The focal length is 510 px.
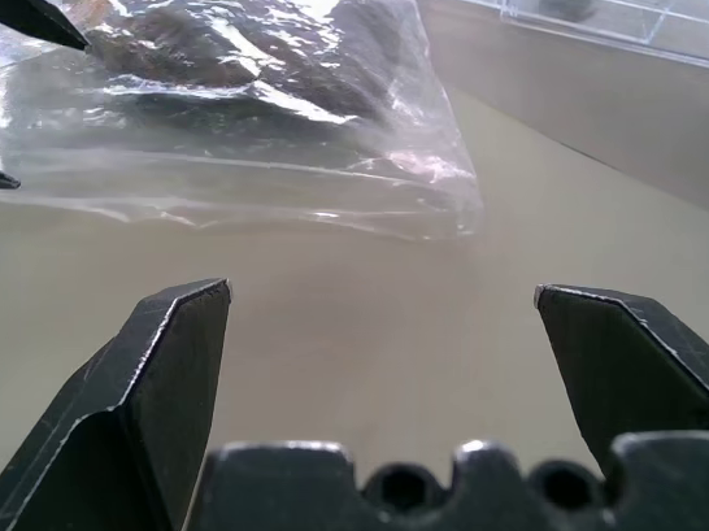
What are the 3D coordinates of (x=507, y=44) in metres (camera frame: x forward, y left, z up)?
(0.334, -0.099, 0.144)

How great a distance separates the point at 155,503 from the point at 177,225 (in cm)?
14.8

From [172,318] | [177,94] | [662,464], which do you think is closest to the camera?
[662,464]

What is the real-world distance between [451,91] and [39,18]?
0.644ft

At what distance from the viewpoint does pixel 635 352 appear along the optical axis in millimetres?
71

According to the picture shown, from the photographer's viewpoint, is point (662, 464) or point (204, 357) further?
point (204, 357)

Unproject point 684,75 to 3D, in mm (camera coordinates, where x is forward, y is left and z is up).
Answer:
(330, -212, 122)

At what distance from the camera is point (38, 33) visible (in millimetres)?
220

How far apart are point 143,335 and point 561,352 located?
72mm

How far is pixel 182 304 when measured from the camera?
0.08 metres

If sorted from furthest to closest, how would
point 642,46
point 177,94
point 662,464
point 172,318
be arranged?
point 642,46 > point 177,94 > point 172,318 > point 662,464

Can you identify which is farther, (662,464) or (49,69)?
(49,69)

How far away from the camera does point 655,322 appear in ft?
0.23

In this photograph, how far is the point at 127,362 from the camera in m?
0.06

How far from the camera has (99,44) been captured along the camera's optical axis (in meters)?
0.24

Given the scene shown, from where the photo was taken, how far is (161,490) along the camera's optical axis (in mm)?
62

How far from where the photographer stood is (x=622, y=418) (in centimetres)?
7.4

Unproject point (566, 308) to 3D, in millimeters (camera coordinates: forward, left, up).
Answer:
(91, -38, -8)

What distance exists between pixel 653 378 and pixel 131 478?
6.8 cm

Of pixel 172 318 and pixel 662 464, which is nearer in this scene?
pixel 662 464

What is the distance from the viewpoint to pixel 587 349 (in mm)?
84

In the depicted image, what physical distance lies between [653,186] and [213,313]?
0.804ft
